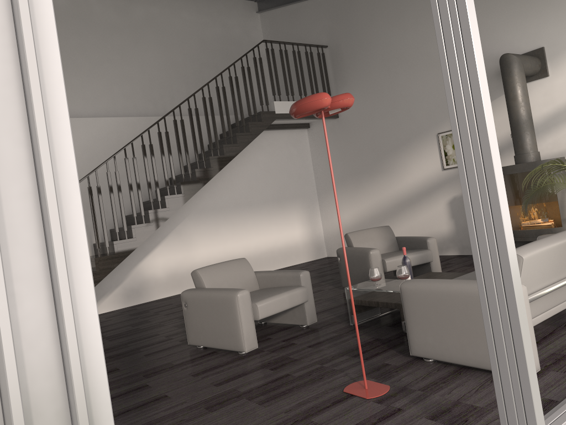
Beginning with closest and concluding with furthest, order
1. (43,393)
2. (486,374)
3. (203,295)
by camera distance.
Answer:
(43,393) → (486,374) → (203,295)

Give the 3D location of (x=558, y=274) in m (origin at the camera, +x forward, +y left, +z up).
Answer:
(3.15, -1.77, -0.52)

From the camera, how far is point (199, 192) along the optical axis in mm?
8588

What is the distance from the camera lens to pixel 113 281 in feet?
24.8

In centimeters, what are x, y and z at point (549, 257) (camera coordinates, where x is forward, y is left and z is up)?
(301, -164, -39)

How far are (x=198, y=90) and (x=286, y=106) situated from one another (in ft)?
5.63

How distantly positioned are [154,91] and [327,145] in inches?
281

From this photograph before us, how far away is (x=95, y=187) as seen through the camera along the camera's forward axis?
24.8 feet

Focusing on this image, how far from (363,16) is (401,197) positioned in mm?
3255

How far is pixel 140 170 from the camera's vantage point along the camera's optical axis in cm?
800

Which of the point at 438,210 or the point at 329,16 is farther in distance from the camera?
the point at 329,16

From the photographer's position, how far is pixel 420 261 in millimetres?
5648

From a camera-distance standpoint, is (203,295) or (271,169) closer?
(203,295)

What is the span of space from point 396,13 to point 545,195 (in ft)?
13.0

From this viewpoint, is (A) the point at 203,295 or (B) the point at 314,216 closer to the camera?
(A) the point at 203,295

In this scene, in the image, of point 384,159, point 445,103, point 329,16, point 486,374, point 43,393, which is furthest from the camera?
point 329,16

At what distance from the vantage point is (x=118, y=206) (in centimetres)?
773

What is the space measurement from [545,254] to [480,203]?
54.4 inches

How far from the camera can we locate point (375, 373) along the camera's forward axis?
126 inches

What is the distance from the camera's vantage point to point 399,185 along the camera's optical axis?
841cm

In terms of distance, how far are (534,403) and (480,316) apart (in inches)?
42.2

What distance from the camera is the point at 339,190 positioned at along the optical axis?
9616 millimetres

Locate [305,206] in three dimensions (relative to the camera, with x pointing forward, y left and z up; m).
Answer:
(9.95, -0.45, -0.26)
